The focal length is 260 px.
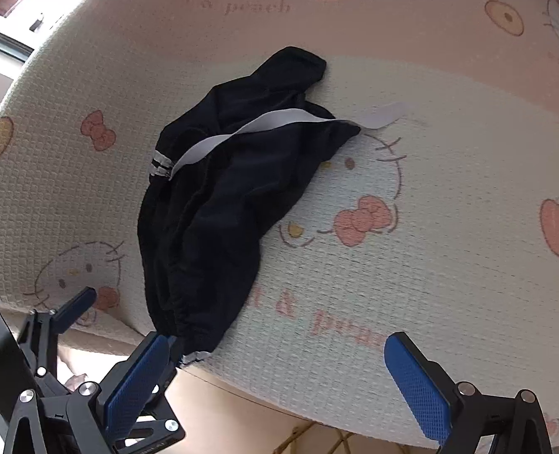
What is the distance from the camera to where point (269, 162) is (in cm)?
20.6

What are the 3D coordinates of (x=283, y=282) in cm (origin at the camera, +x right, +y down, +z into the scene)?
(0.3, 4.5, 20.6)

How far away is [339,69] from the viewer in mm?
235

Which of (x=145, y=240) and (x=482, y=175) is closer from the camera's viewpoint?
(x=482, y=175)

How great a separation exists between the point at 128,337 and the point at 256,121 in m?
0.278

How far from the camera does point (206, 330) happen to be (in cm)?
20.7

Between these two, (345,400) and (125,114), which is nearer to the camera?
(345,400)

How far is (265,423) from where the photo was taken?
0.536 metres

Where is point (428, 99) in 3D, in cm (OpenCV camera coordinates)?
(14.1, -12.7, 19.5)

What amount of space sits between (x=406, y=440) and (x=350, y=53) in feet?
1.261

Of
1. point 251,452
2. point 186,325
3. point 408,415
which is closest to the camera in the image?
point 408,415

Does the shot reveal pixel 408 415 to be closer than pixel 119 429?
No

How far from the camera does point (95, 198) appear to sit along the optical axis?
0.257 meters

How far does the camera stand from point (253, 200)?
20.7cm

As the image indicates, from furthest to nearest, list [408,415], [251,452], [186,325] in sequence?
1. [251,452]
2. [186,325]
3. [408,415]

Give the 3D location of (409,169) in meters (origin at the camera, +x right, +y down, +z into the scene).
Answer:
(0.106, -0.049, 0.190)

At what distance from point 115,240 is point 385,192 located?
0.299 meters

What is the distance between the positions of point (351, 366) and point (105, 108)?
15.53 inches

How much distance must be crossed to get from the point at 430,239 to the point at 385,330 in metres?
0.078

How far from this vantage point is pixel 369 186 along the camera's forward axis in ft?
0.654

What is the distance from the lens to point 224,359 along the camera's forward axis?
0.212m

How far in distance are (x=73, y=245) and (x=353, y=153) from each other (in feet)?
1.048

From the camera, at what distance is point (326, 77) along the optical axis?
239mm
